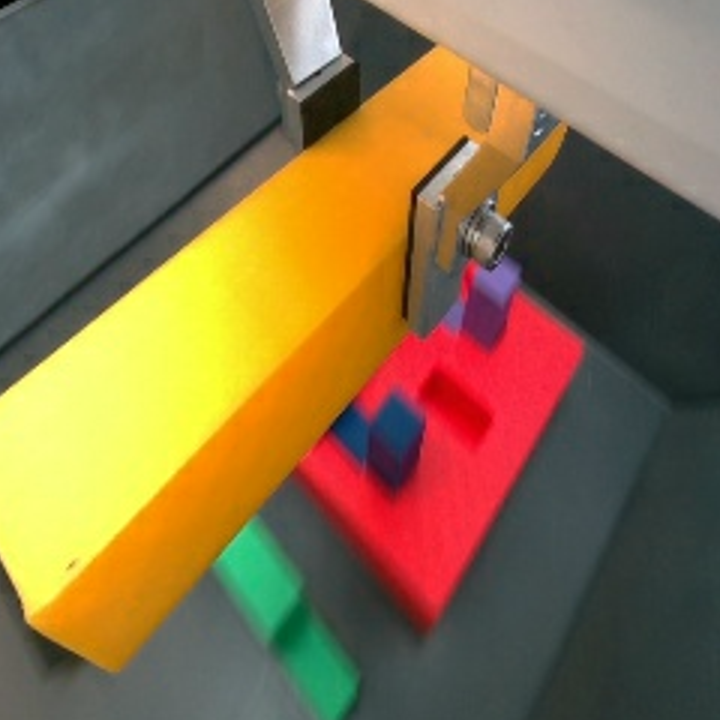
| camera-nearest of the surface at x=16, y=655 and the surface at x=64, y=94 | The surface at x=16, y=655. |
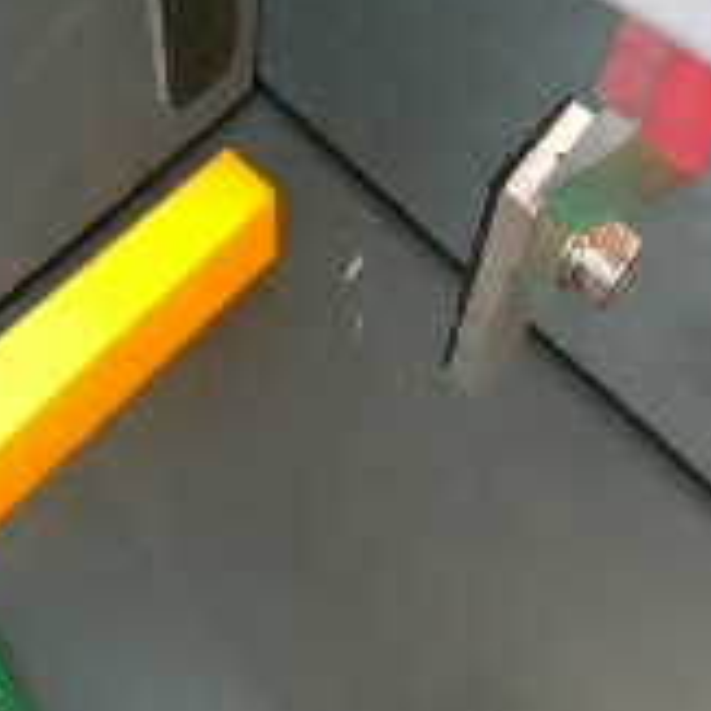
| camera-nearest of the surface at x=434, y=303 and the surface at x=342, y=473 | The surface at x=342, y=473. |
